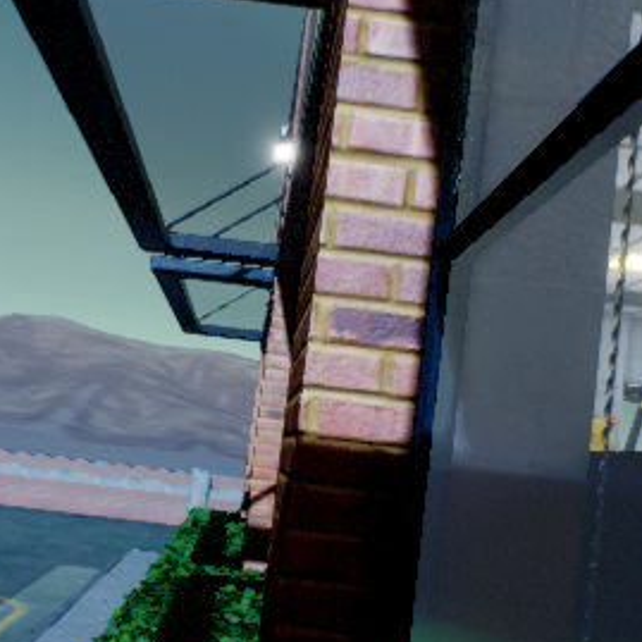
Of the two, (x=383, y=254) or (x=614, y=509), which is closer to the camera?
(x=614, y=509)

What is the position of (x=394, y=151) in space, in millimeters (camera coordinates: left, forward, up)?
(-170, 1933, 397)

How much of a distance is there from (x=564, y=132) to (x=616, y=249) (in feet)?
28.9

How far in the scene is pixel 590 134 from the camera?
1127 mm

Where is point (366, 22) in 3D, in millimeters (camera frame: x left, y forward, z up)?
(-100, 1979, 713)

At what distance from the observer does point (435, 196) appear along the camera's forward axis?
1.92 m

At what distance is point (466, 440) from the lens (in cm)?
183

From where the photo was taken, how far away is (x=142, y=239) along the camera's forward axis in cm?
655

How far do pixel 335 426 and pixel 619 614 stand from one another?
2.39ft

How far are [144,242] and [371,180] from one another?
5.01m

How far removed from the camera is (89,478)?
19699mm

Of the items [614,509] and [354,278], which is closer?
[614,509]

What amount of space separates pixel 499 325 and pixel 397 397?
0.30 m

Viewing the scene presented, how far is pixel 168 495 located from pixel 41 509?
3.37 metres

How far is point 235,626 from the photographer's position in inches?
175

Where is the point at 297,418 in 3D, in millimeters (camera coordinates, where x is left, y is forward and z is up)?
(64, 1867, -249)

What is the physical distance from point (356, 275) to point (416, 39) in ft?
1.98

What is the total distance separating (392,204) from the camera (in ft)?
6.27

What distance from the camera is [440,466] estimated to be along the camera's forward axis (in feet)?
5.80

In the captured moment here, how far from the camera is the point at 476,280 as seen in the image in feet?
6.24
